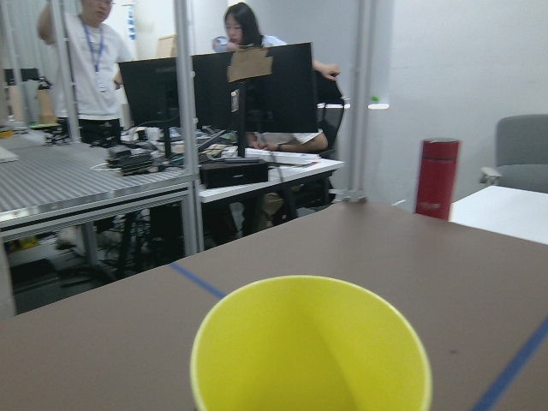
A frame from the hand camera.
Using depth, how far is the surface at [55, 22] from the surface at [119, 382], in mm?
Roughly 2011 mm.
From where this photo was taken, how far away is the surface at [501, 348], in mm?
Roughly 348 mm.
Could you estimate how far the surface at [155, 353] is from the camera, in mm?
Roughly 367 mm.
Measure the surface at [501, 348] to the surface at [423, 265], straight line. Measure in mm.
Roughly 169 mm.
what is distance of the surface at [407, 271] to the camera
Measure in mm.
Roughly 494 mm.
